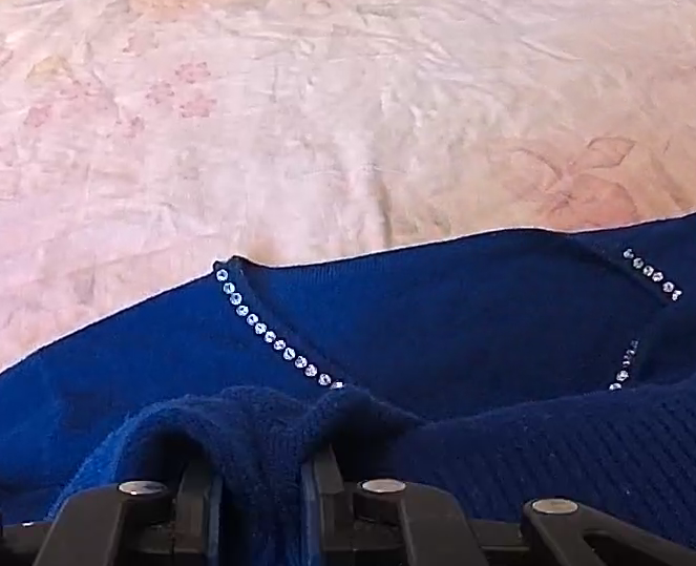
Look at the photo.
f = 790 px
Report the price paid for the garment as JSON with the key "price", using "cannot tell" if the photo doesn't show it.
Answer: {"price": "cannot tell"}
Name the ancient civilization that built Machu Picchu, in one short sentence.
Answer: The Inca civilization built Machu Picchu.
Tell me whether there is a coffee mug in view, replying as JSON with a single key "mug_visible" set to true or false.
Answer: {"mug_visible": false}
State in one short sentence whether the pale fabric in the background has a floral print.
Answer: Yes, the pale fabric has a floral print.
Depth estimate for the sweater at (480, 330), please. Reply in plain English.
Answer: It's 12.7 in away.
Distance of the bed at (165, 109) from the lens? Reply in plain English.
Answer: It's about 18.2 in away.
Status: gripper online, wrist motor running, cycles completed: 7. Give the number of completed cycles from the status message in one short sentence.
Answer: The gripper has completed 7 cycles.
